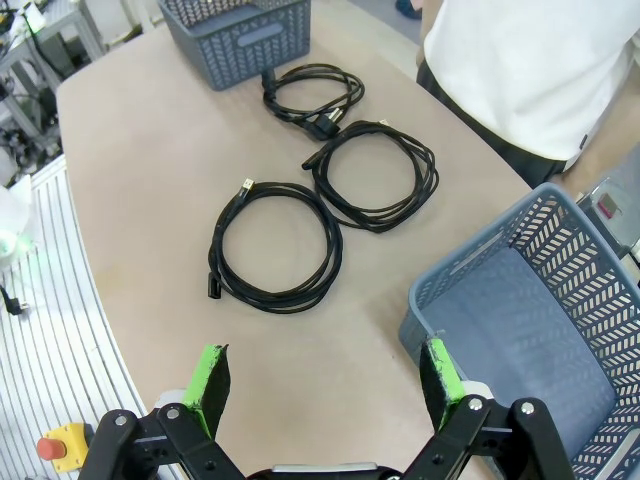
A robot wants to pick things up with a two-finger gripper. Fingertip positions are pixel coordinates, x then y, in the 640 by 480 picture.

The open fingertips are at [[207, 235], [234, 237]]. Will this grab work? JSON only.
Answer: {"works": true}

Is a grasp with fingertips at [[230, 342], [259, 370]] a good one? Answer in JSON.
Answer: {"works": false, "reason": "misses"}

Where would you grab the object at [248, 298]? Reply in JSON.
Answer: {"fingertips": [[315, 232], [344, 223]]}

